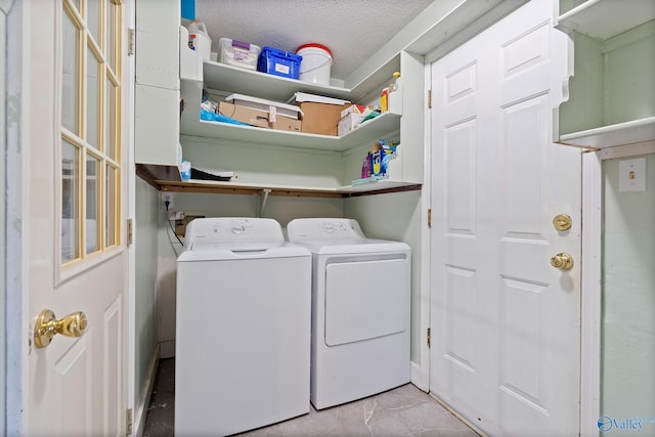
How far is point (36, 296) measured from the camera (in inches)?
22.2

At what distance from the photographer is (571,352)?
1236 millimetres

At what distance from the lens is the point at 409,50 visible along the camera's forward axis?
1.92 metres

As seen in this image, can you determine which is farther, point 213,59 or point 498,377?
point 213,59

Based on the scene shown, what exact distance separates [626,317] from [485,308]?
57 centimetres

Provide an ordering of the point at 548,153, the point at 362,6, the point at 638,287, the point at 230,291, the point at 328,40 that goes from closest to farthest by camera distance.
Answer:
the point at 638,287 → the point at 548,153 → the point at 230,291 → the point at 362,6 → the point at 328,40

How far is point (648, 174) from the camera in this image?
1027 millimetres

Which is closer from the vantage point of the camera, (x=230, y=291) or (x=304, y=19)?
(x=230, y=291)

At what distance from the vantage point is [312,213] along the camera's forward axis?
2.80 meters

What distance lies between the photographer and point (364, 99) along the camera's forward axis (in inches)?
100.0

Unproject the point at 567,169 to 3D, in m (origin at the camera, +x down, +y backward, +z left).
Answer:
(-0.20, -1.25, -0.97)

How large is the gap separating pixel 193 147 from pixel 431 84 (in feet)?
5.74

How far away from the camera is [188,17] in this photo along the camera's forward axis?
1823 millimetres

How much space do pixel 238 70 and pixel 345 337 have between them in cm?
182

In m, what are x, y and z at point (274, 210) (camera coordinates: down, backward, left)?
(-0.07, -2.65, 0.45)

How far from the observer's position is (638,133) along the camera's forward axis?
939 millimetres

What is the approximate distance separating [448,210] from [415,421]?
1.19m

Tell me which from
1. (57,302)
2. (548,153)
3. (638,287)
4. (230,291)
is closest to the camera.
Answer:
(57,302)

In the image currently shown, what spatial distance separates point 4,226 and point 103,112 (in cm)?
75

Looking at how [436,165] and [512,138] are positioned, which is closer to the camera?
[512,138]

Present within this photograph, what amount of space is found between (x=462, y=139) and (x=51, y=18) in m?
1.72

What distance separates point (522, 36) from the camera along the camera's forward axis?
142cm

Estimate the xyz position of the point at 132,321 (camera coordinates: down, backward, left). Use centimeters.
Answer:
(46, -138, 87)
